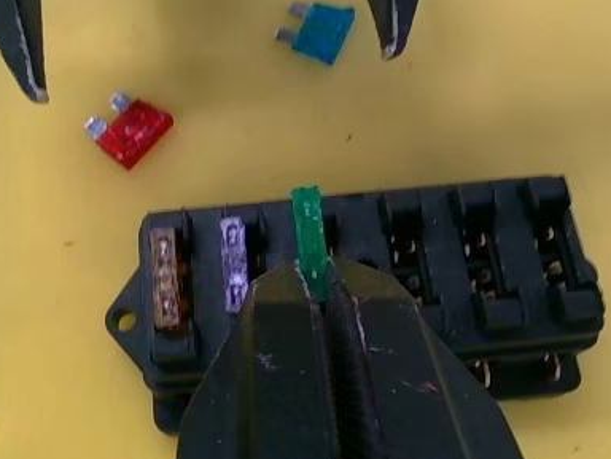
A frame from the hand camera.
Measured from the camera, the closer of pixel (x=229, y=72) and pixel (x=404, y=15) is pixel (x=404, y=15).
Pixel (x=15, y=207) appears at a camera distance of 6.1 inches.
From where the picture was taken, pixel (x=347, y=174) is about 6.6 inches away.
